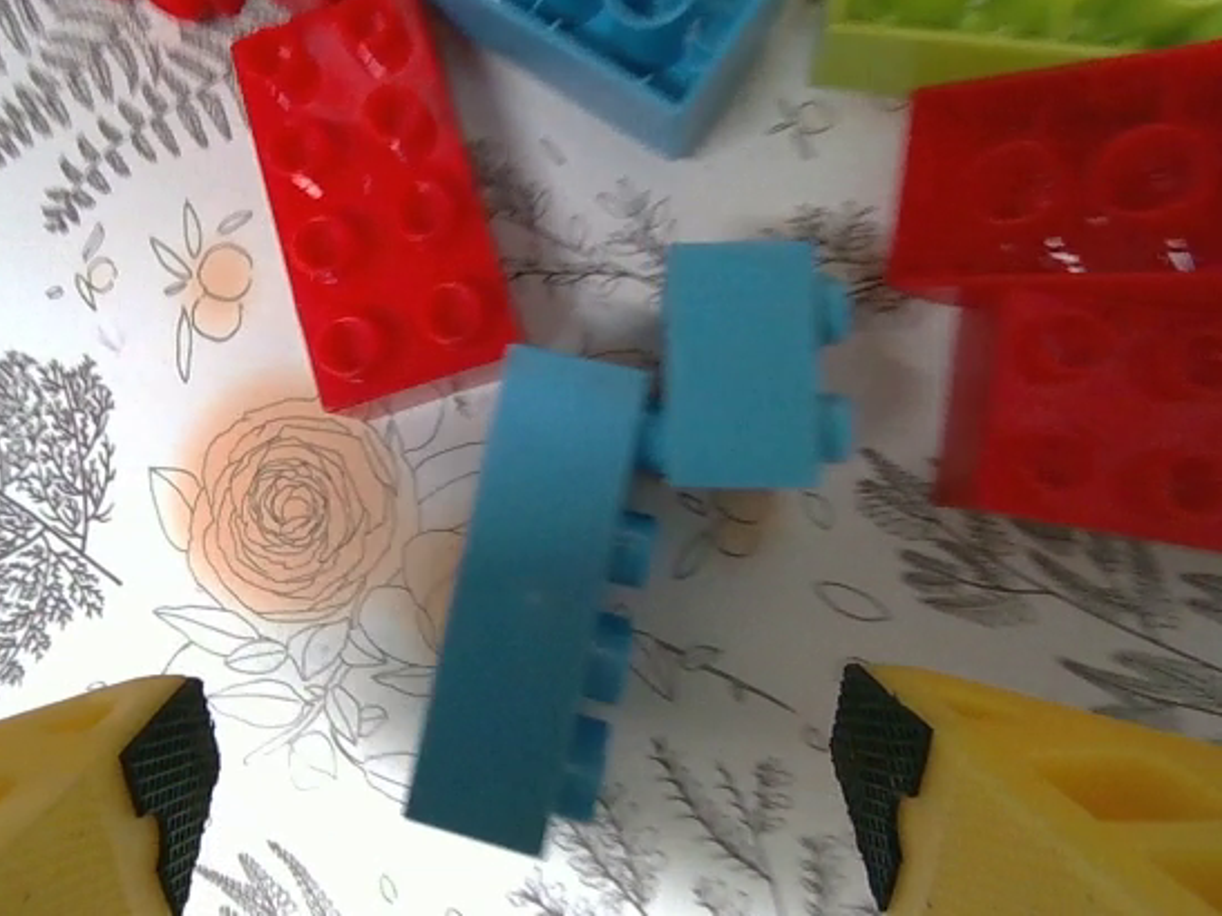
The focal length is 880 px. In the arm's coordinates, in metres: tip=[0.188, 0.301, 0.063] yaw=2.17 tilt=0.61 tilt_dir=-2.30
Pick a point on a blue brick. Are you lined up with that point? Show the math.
Blue brick: at (528, 604)
Spot straight below the gripper: (547, 679)
Error right in the image: about -0.002 m
Error up in the image: about 0.009 m
Image right, in the arm's axes = (cos(yaw), sin(yaw)) = (cos(2.17), sin(2.17)) = (-0.564, 0.826)
Image up, in the arm's axes = (-sin(yaw), cos(yaw)) = (-0.826, -0.564)
Move = error right * image right + error up * image up = -0.002 * (-0.564, 0.826) + 0.009 * (-0.826, -0.564) = (-0.006, -0.007) m
Goal = tip + move = (0.188, 0.301) + (-0.006, -0.007) = (0.182, 0.294) m
Distance to move = sqrt((-0.006)^2 + (-0.007)^2) = 0.009 m
Lined up (within 0.02 m)? 0.009 < 0.02, so yes
